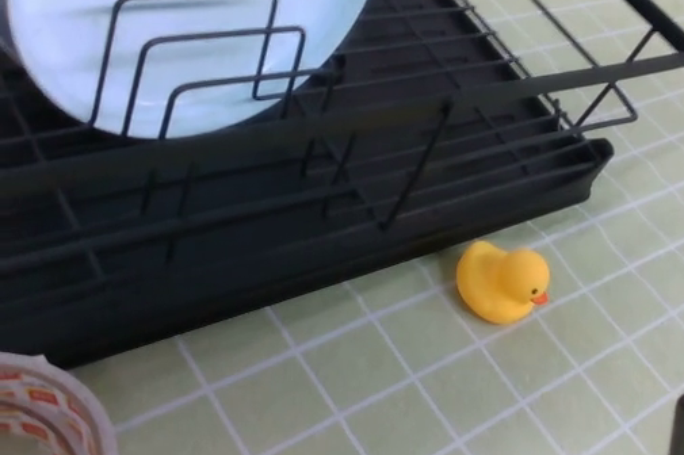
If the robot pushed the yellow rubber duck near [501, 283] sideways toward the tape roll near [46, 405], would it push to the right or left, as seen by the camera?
left
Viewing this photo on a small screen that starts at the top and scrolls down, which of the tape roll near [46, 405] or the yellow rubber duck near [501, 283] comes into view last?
the tape roll
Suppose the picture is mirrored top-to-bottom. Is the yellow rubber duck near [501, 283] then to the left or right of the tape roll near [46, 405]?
right
